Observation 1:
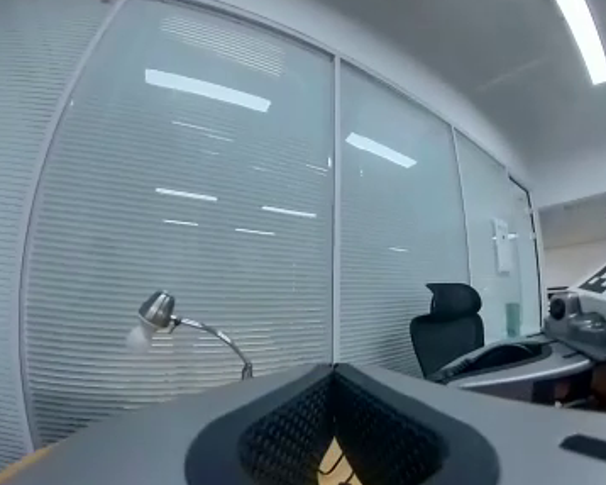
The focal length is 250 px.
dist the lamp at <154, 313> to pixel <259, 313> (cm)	49
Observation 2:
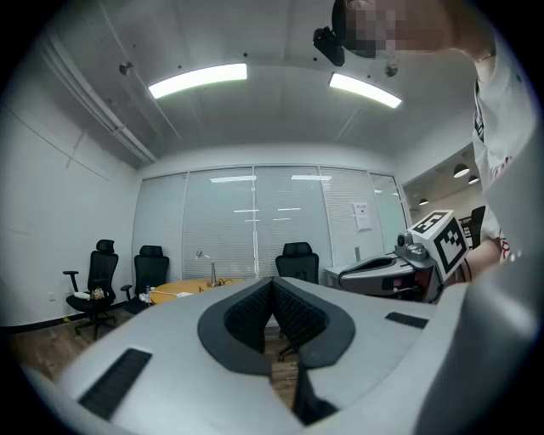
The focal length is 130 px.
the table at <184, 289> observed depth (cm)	98
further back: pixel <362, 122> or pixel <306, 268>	pixel <362, 122>
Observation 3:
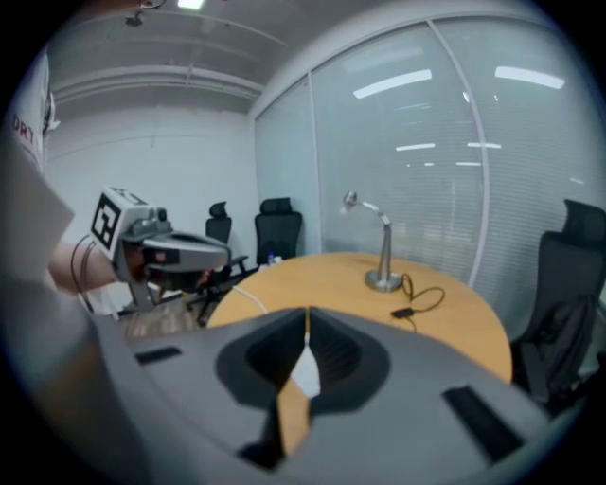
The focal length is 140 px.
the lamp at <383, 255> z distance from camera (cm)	51
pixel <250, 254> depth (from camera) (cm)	205
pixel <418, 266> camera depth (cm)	65
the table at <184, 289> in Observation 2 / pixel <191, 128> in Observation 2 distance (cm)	287
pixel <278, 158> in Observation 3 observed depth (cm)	144
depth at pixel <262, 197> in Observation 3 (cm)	183
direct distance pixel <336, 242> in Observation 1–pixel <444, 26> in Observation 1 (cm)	226
